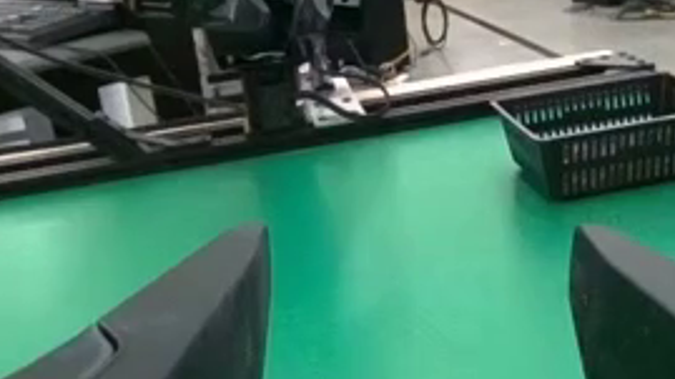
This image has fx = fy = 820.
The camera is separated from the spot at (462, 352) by 45.1 cm.
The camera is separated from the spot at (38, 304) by 55.8 cm.
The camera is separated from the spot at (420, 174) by 69.0 cm.
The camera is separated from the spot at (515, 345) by 45.3 cm.
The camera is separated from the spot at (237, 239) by 9.8 cm.
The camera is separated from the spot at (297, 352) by 47.0 cm.
